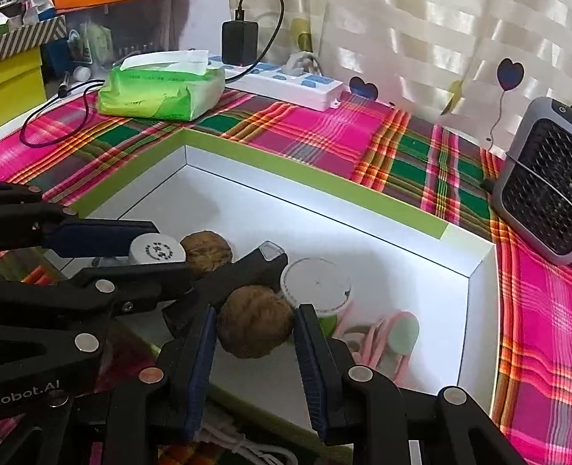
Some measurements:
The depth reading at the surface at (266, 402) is 13.0 centimetres.
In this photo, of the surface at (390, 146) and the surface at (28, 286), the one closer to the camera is the surface at (28, 286).
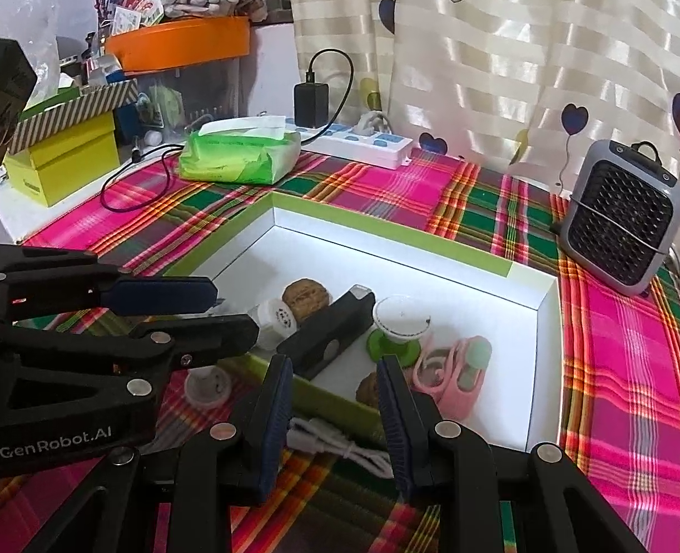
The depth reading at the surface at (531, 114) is 37.5 centimetres.
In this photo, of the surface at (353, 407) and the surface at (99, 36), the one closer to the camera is the surface at (353, 407).
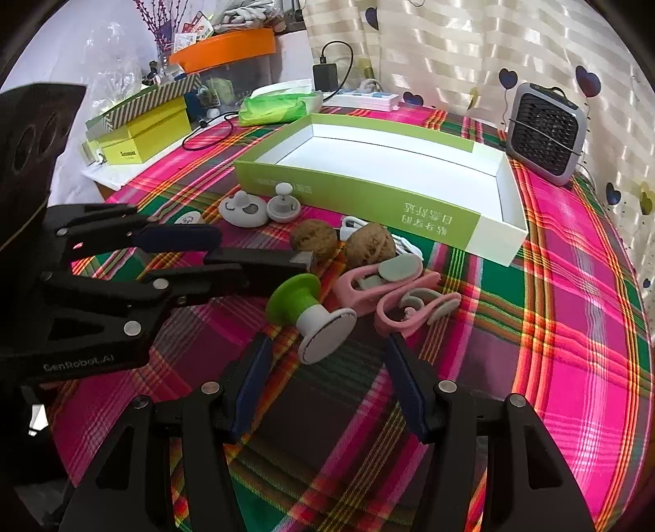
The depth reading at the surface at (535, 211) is 19.0 centimetres.
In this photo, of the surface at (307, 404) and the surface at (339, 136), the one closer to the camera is the surface at (307, 404).
